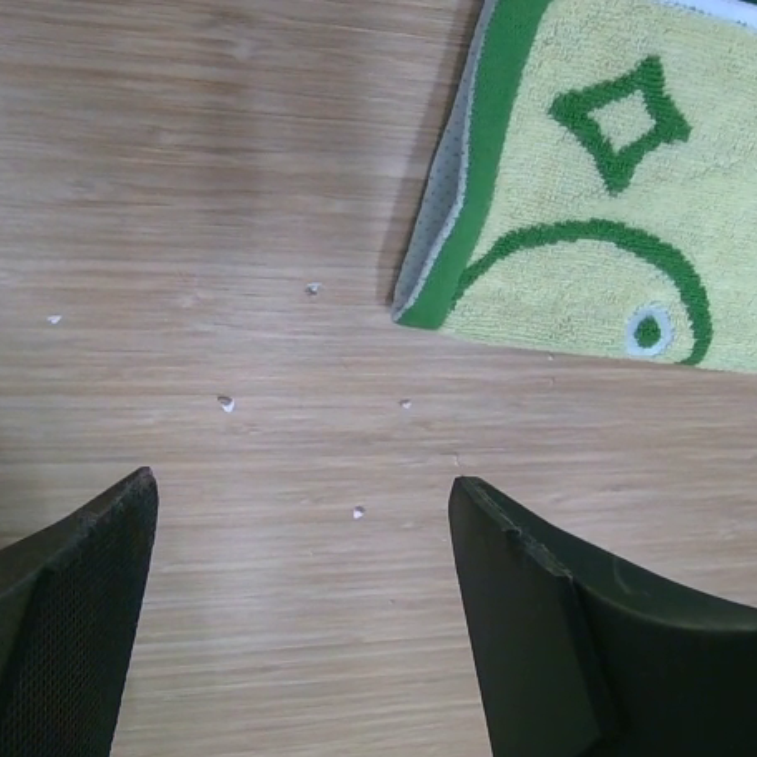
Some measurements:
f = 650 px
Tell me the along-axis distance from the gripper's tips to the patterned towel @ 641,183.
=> 102mm forward.
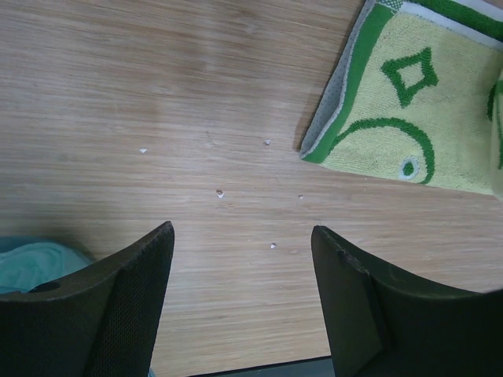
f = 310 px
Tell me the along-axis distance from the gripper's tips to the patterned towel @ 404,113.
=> 100mm forward.
